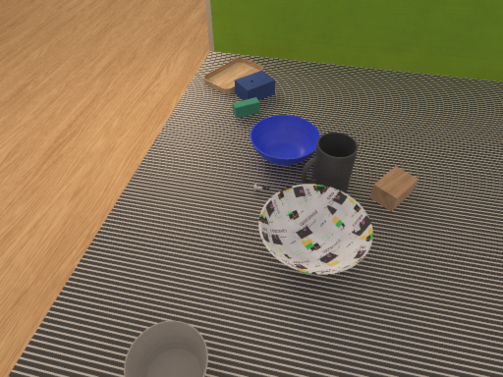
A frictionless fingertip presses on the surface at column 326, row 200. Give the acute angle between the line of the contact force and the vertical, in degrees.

49°

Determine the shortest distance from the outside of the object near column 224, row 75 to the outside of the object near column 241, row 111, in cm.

8.9 cm

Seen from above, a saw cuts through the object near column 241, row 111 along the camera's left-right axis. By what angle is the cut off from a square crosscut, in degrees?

68°

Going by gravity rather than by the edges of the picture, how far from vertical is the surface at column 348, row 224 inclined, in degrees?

44°

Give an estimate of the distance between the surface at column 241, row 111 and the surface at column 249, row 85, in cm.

8.4 cm

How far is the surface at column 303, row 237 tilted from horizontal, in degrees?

0°

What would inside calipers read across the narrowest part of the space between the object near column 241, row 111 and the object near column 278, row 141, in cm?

9.2 cm

